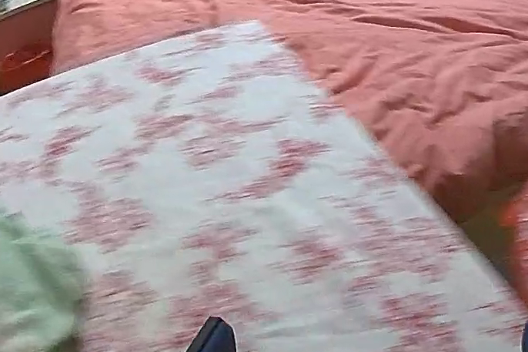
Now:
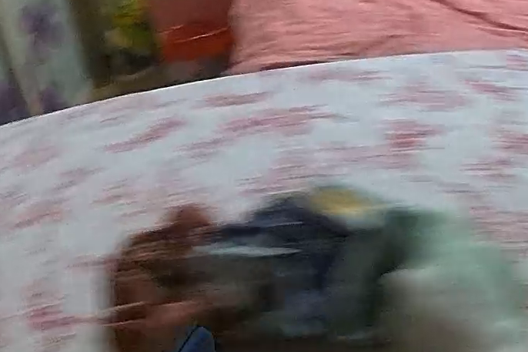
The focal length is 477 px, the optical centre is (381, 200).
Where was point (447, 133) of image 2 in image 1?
[95, 132]
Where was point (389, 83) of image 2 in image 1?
[71, 92]
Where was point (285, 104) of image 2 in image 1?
out of view
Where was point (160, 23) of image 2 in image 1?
out of view
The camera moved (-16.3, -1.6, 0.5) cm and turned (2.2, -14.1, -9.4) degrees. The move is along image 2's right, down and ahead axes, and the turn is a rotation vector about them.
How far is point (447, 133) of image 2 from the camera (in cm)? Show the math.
Match in image 1: (95, 132)
Lens distortion: too large to triangulate
Depth ≈ 33.4 cm
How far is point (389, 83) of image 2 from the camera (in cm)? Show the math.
Match in image 1: (71, 92)
Lens distortion: too large to triangulate
Depth ≈ 39.1 cm
